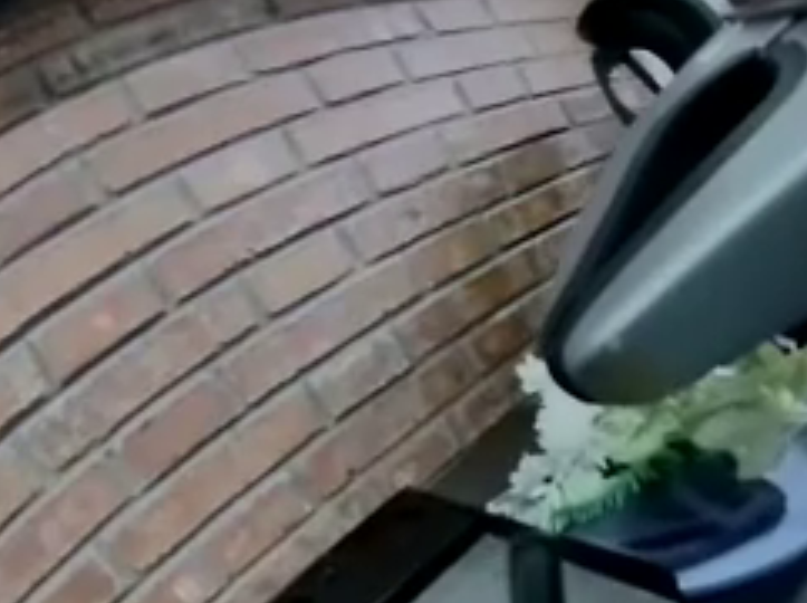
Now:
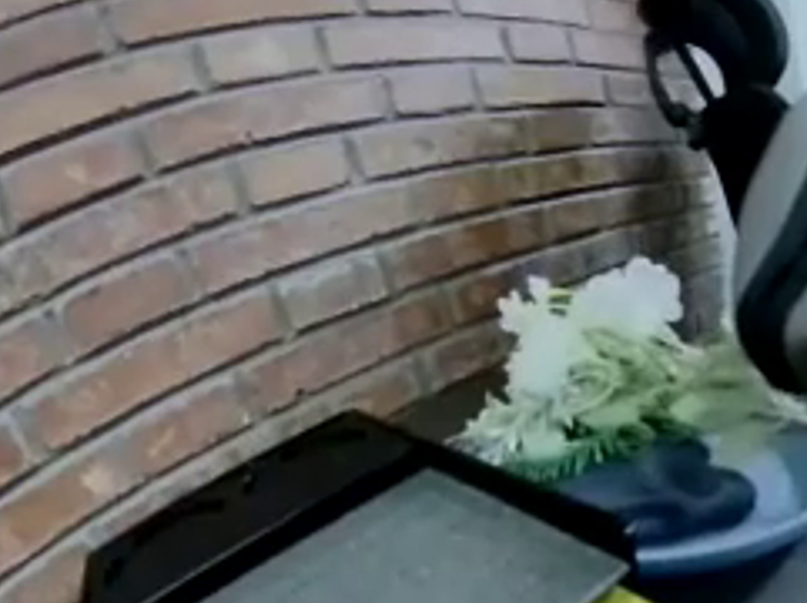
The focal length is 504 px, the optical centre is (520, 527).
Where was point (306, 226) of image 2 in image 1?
[322, 320]
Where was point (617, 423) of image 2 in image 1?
[647, 454]
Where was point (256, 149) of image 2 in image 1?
[259, 260]
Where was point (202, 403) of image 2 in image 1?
[265, 502]
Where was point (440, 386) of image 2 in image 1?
[475, 436]
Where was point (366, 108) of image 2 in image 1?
[350, 196]
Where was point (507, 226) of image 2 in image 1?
[504, 271]
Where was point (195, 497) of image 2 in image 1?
[286, 595]
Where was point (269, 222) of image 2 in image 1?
[288, 325]
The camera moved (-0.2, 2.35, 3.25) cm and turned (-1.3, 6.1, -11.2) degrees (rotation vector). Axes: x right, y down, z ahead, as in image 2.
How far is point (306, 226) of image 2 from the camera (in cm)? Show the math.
Match in image 1: (322, 320)
Lens distortion: too large to triangulate
Estimated depth ~ 42.1 cm
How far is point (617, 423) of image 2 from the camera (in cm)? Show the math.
Match in image 1: (647, 454)
Lens distortion: small
Without the rotation = (647, 454) rotated by (1.3, -6.1, 11.2) degrees = (604, 465)
Shift in y = 465 - 423 = 42 px
Pixels from centre = 465 - 527 = -62 px
Depth = (focal length * move down - pixels from centre * move ahead) / shift = (504 * 2.35 - (-62) * 3.25) / 42 = (1184.4 - (-201.5)) / 42 = 1385.9 / 42 = 33.0 cm
